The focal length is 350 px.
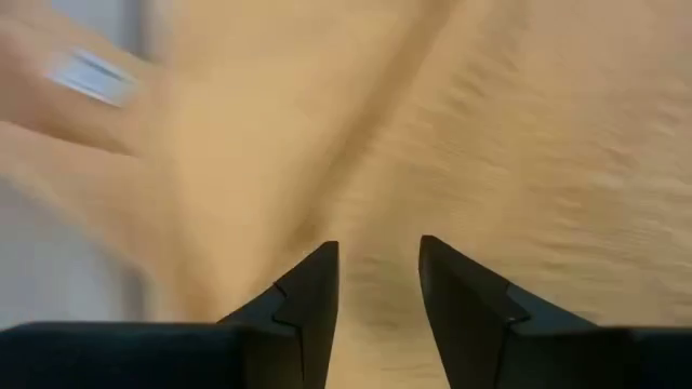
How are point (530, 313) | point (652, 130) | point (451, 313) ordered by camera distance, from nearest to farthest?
point (530, 313) < point (451, 313) < point (652, 130)

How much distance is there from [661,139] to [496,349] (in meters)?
0.093

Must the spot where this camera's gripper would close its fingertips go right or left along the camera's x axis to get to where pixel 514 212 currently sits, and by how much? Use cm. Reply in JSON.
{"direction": "right", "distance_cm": 4.8}

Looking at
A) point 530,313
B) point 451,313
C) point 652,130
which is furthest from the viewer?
point 652,130

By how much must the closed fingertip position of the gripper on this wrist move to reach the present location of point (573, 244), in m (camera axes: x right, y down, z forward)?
(0.065, -0.003, 0.006)

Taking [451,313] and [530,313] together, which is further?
[451,313]

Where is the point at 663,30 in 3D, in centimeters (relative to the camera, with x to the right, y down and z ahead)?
(9.6, -5.1, 10.6)

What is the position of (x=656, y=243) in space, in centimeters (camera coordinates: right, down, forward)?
(9.5, 1.4, 10.6)

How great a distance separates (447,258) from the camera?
0.091 metres

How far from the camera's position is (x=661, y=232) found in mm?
106

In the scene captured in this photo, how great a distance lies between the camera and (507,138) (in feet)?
0.410

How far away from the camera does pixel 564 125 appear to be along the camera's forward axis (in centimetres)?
11.7

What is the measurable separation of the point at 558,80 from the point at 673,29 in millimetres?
32

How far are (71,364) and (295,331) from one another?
29mm

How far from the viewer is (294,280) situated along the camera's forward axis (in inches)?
3.01

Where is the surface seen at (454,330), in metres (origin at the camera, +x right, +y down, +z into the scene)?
(0.025, 0.031, 0.081)

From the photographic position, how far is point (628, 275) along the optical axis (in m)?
0.109

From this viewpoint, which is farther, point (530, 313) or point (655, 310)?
point (655, 310)

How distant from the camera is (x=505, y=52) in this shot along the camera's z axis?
4.92 inches

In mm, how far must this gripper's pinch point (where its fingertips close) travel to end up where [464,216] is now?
41

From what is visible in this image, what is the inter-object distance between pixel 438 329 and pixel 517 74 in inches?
3.64

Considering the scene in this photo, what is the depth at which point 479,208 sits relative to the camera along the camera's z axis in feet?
0.420

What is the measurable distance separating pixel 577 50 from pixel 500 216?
0.200 feet

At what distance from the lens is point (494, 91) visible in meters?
0.126

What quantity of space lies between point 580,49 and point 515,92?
23 mm

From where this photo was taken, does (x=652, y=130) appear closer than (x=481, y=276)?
No
